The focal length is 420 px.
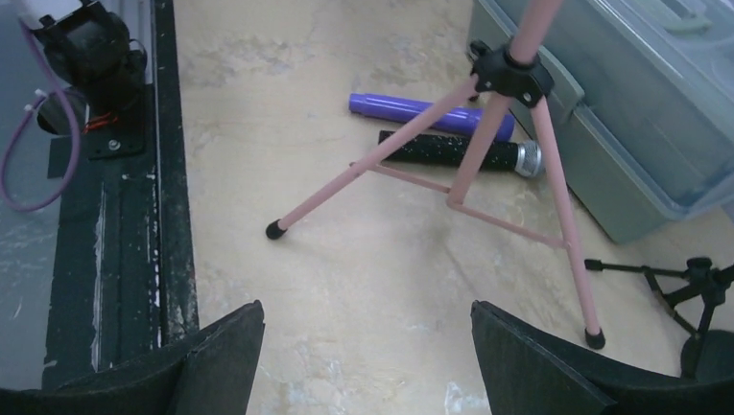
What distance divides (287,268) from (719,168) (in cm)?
45.7

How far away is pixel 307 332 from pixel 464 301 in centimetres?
18.4

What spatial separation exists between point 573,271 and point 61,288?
21.48 inches

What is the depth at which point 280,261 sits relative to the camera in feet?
1.638

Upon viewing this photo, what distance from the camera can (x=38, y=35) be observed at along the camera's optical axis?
1.528ft

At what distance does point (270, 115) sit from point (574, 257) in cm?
44.2

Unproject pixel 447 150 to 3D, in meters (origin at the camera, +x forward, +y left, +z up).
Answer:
(0.552, -0.107, 0.075)

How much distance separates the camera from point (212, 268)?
491mm

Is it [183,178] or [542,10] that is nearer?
[542,10]

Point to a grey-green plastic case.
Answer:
[632,120]

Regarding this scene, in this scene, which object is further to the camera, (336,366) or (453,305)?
(453,305)

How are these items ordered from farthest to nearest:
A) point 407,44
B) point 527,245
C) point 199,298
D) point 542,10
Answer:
point 407,44
point 527,245
point 199,298
point 542,10

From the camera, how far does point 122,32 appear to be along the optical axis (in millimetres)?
508

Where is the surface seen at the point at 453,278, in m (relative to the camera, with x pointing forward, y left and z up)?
(0.498, -0.104, -0.085)

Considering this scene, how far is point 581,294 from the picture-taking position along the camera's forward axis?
420 millimetres

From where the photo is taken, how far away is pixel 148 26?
0.689 metres

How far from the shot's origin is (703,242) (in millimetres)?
540

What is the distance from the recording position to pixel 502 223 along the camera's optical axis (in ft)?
1.602
